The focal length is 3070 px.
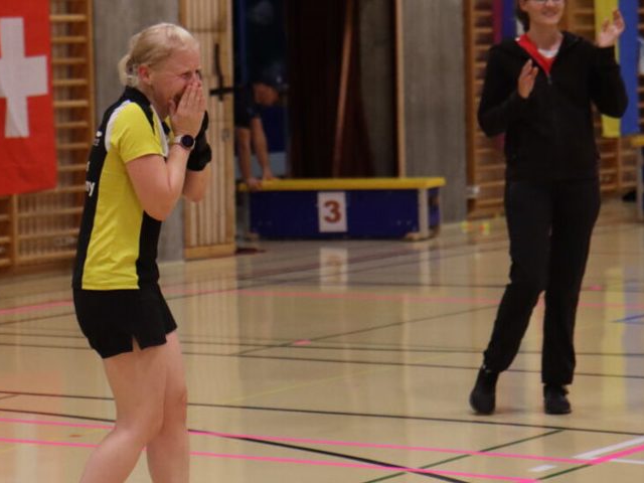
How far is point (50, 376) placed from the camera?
14.8 m

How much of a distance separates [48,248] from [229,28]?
121 inches

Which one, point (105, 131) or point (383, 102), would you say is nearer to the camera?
point (105, 131)

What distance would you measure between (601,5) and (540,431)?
2339 cm

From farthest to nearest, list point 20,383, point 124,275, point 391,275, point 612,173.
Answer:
point 612,173, point 391,275, point 20,383, point 124,275

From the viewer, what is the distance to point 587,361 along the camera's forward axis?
14.8 metres

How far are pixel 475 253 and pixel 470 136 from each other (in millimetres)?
6233

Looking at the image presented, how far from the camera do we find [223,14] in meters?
25.7

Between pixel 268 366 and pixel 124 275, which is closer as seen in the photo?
pixel 124 275

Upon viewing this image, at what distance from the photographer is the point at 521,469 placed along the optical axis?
1048 cm

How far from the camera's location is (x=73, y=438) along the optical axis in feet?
39.1

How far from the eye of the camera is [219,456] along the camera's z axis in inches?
440

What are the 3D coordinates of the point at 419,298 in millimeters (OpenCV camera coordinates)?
(632, 370, 19997)

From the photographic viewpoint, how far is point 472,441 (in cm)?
1149

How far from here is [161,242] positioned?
24576 millimetres

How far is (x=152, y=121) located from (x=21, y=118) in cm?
1477

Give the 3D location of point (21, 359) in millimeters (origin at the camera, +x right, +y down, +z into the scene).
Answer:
(-1560, 614, 15957)

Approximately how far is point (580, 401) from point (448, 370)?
70.6 inches

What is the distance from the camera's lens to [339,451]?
11.2 m

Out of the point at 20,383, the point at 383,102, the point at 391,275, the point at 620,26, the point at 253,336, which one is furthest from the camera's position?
the point at 383,102

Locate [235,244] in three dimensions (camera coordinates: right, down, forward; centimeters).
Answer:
(-78, 2, 2772)

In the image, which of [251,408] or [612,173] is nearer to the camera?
[251,408]

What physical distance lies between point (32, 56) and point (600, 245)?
5.63 m
